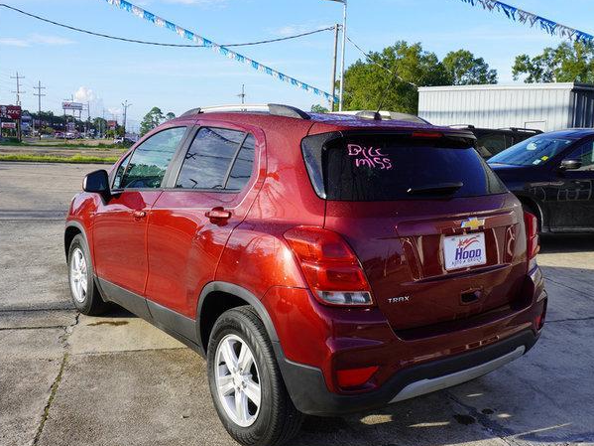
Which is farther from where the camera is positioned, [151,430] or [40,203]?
[40,203]

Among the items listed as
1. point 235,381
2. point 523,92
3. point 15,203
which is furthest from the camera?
point 523,92

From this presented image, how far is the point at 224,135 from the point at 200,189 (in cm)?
34

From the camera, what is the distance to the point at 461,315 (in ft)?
9.58

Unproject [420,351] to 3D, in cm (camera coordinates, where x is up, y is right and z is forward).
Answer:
(-58, 57, 269)

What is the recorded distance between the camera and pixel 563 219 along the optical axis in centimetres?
781

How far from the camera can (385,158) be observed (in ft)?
9.48

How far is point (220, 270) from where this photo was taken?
307cm

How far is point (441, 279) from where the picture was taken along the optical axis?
9.21ft

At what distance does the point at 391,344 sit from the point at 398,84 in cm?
4288

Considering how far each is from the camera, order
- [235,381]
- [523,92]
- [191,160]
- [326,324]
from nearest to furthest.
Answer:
1. [326,324]
2. [235,381]
3. [191,160]
4. [523,92]

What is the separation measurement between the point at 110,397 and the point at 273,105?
195 cm

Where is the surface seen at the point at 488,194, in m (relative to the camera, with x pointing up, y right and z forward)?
(0.16, 1.05, 3.20)

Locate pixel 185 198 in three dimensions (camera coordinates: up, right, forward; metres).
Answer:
(0.15, -0.65, 3.57)

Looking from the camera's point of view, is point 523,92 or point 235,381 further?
point 523,92

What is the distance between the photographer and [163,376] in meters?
3.89

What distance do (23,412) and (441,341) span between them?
7.61 ft

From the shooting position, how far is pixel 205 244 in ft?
10.6

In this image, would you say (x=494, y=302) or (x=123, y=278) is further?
(x=123, y=278)

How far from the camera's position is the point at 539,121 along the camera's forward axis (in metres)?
19.6

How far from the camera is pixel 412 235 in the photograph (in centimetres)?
271

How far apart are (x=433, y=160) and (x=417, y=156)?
0.11m

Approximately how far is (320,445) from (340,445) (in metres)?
0.10
